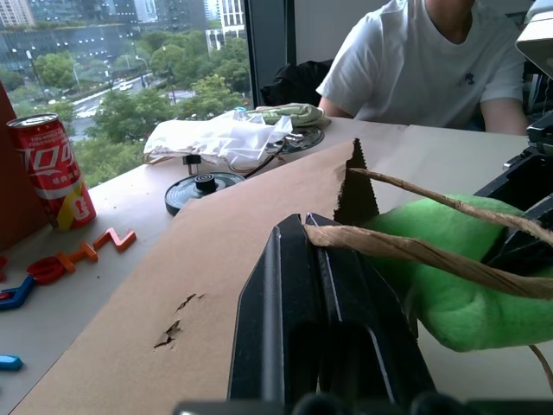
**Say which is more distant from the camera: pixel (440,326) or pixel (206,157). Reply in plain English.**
Pixel (206,157).

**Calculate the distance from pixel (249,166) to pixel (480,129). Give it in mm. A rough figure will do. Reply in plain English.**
That's roughly 697 mm.

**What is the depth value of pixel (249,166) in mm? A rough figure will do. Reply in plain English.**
The camera is 541 mm from pixel (249,166).

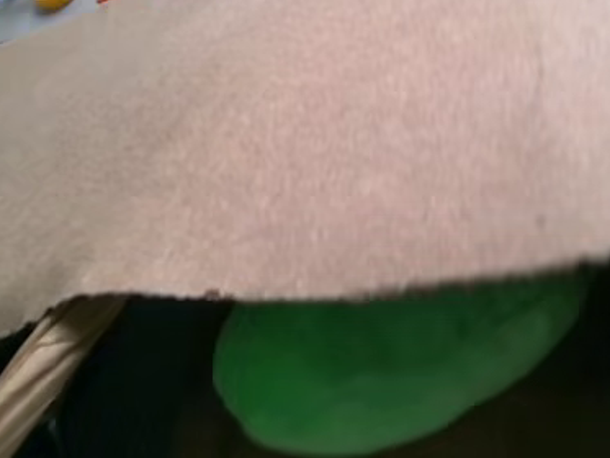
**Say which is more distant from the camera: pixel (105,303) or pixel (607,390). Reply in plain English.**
Pixel (607,390).

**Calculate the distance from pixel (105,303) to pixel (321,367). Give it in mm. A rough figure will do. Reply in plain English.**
That's roughly 29 mm.

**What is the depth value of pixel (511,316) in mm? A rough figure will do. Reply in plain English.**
The camera is 86 mm from pixel (511,316).

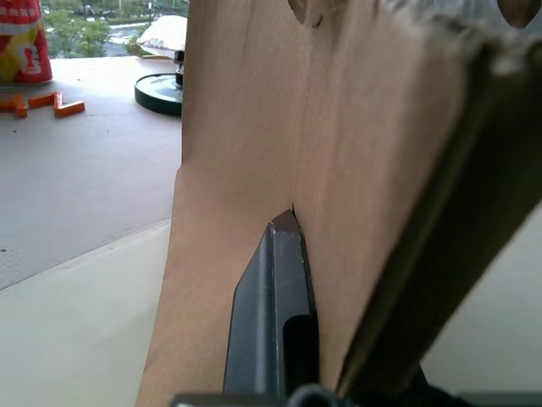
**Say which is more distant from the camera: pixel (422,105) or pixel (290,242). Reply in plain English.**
Pixel (290,242).

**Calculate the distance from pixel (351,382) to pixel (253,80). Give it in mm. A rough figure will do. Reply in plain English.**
That's roughly 107 mm.

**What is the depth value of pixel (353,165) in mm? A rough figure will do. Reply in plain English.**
The camera is 77 mm from pixel (353,165).

